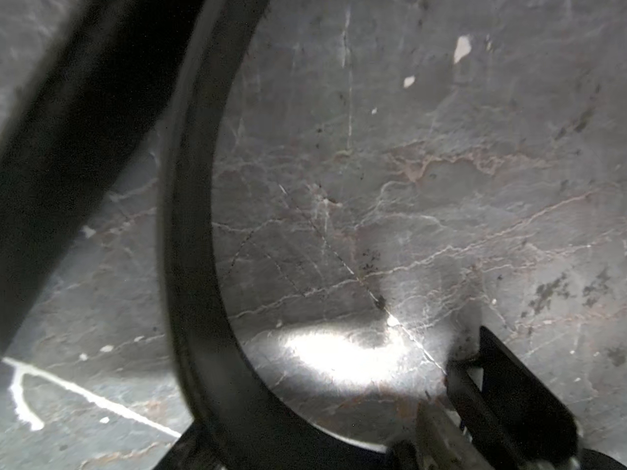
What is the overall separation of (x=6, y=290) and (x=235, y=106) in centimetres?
7.5

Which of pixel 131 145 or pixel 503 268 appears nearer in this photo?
pixel 131 145

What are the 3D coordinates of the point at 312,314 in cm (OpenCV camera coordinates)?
(0.0, 2.3, 10.4)

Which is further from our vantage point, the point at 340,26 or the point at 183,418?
the point at 183,418

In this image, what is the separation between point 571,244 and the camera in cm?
10.8

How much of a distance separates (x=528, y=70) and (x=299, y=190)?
7.2cm

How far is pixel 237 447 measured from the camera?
0.266 ft

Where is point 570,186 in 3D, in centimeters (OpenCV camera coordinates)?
(8.1, -1.4, 10.3)

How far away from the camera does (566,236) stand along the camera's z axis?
0.107 m

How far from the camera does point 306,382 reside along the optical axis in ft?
0.361

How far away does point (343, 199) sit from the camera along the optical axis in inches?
3.79

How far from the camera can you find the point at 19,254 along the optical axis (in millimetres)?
86

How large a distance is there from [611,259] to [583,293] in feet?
0.045

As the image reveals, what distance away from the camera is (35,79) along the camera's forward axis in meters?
0.081

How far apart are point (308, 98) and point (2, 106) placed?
2.89 inches

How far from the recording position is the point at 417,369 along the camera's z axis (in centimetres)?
11.4

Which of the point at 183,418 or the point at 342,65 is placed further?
the point at 183,418
